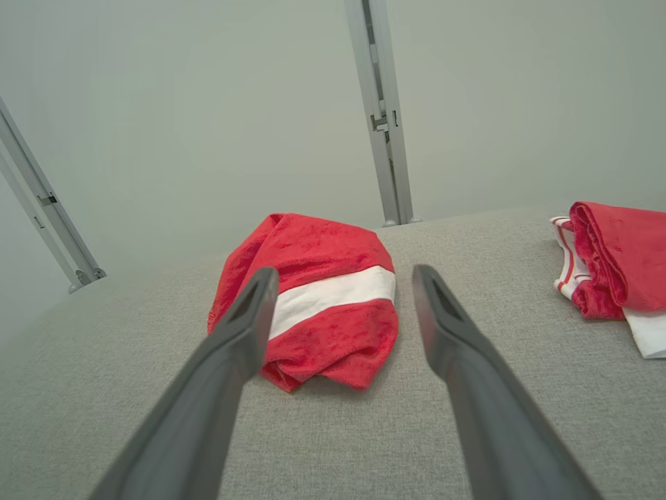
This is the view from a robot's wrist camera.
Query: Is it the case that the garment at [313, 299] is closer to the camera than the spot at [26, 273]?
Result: Yes.
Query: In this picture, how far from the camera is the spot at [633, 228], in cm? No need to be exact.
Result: Depth: 29 cm.
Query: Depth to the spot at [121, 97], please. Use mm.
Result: Its depth is about 856 mm.
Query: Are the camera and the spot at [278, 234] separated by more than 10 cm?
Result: Yes.
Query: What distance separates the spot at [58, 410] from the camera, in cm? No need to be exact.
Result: Looks like 33 cm.
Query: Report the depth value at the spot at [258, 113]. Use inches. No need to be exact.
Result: Its depth is about 32 in.
